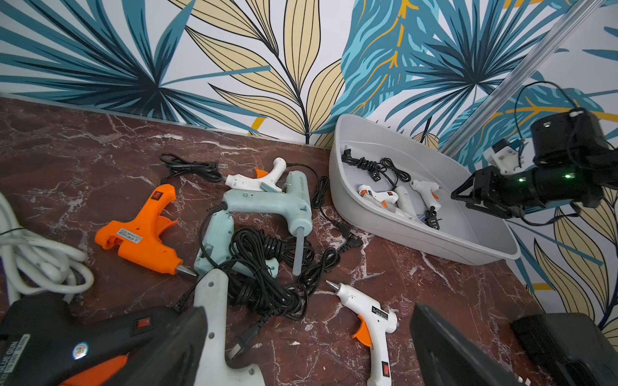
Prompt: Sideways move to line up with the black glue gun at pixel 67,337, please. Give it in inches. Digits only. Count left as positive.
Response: +8.5

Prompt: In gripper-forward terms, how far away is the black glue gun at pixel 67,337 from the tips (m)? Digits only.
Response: 0.055

